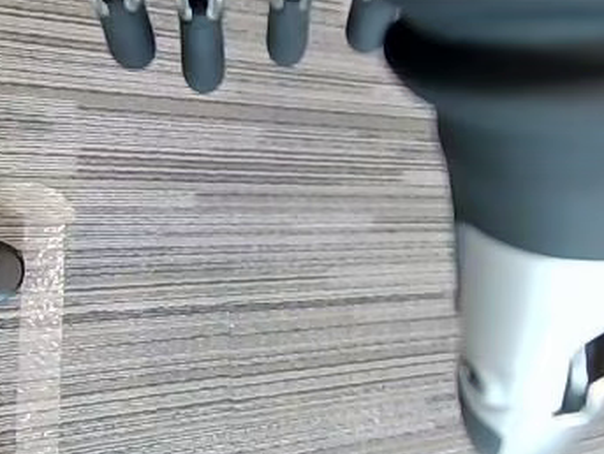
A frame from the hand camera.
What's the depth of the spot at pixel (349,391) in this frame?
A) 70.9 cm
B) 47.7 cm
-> A)
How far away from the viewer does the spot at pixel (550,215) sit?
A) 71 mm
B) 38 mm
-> A)
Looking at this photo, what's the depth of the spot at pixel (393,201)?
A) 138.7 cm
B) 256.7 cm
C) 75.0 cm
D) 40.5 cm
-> C)
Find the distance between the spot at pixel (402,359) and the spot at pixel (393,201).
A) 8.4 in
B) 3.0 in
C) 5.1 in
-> A)
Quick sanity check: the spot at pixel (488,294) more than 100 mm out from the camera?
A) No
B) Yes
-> A)
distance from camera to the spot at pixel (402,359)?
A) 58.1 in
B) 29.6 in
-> B)
